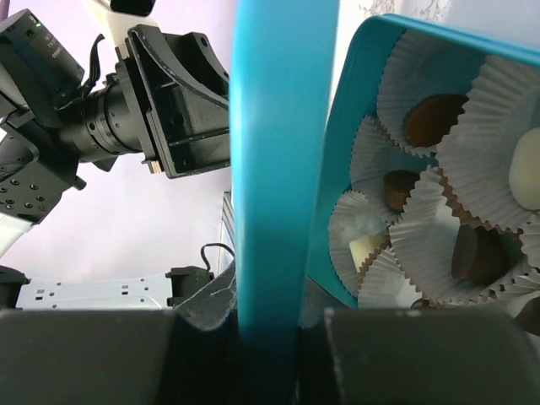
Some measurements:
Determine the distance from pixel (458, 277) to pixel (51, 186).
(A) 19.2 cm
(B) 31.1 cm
B

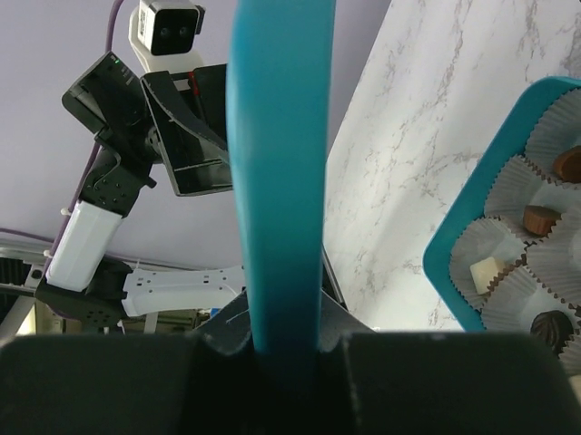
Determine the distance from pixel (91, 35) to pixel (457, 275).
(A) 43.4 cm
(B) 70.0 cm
B

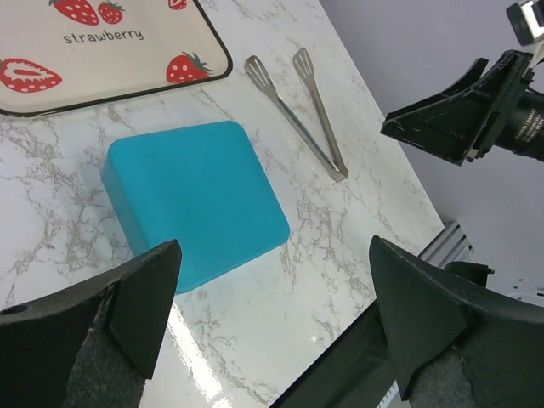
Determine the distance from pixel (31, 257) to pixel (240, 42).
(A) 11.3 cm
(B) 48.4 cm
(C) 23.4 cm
B

